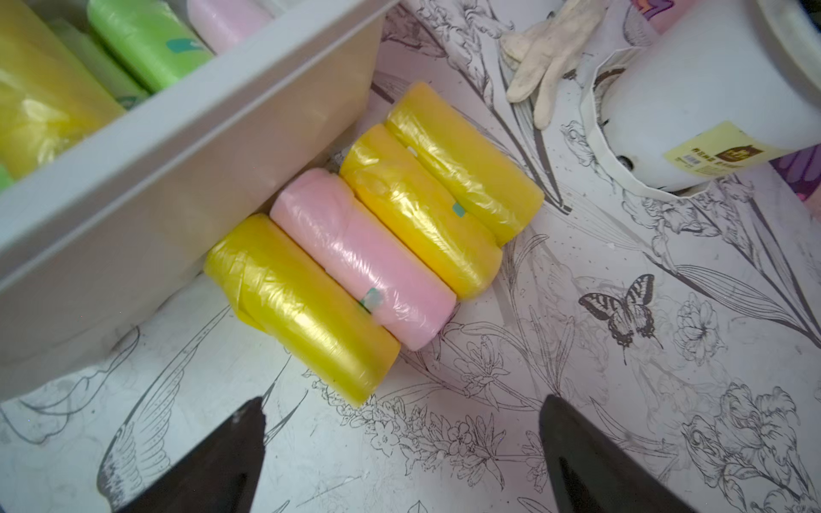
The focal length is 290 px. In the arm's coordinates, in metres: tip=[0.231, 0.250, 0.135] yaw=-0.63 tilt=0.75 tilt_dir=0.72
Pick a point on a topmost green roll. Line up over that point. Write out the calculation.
Topmost green roll: at (141, 29)
Going straight down, the gripper lands at: (378, 381)
Offset right in the picture ≈ -0.160 m
Offset up in the picture ≈ 0.200 m
Picture right, in the arm's axes = (cos(yaw), sin(yaw)) = (cos(-0.63), sin(-0.63)) = (0.808, -0.589)
Picture up, in the arm's axes = (-sin(yaw), cos(yaw)) = (0.589, 0.808)
Move = offset right * picture right + offset up * picture up = -0.160 * (0.808, -0.589) + 0.200 * (0.589, 0.808) = (-0.011, 0.256) m
New position = tip + move = (0.231, 0.250) + (-0.011, 0.256) = (0.220, 0.506) m
Length of the move = sqrt((-0.011)^2 + 0.256^2) = 0.256 m
Already lined up (within 0.02 m)? 0.256 >= 0.02, so no
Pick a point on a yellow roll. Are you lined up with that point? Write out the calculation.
Yellow roll: at (283, 294)
Going straight down, the gripper lands at: (378, 381)
Offset right in the picture ≈ -0.057 m
Offset up in the picture ≈ 0.046 m
Picture right, in the arm's axes = (cos(yaw), sin(yaw)) = (cos(-0.63), sin(-0.63)) = (0.808, -0.589)
Picture up, in the arm's axes = (-sin(yaw), cos(yaw)) = (0.589, 0.808)
Move = offset right * picture right + offset up * picture up = -0.057 * (0.808, -0.589) + 0.046 * (0.589, 0.808) = (-0.019, 0.071) m
New position = tip + move = (0.231, 0.250) + (-0.019, 0.071) = (0.212, 0.321) m
Length of the move = sqrt((-0.019)^2 + 0.071^2) = 0.073 m
Lined up (within 0.02 m)? 0.073 >= 0.02, so no
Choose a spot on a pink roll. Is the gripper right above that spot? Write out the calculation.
Pink roll: at (317, 210)
Going straight down, the gripper lands at: (378, 381)
Offset right in the picture ≈ -0.042 m
Offset up in the picture ≈ 0.097 m
Picture right, in the arm's axes = (cos(yaw), sin(yaw)) = (cos(-0.63), sin(-0.63)) = (0.808, -0.589)
Picture up, in the arm's axes = (-sin(yaw), cos(yaw)) = (0.589, 0.808)
Move = offset right * picture right + offset up * picture up = -0.042 * (0.808, -0.589) + 0.097 * (0.589, 0.808) = (0.023, 0.103) m
New position = tip + move = (0.231, 0.250) + (0.023, 0.103) = (0.254, 0.353) m
Length of the move = sqrt(0.023^2 + 0.103^2) = 0.106 m
Lined up (within 0.02 m)? 0.106 >= 0.02, so no
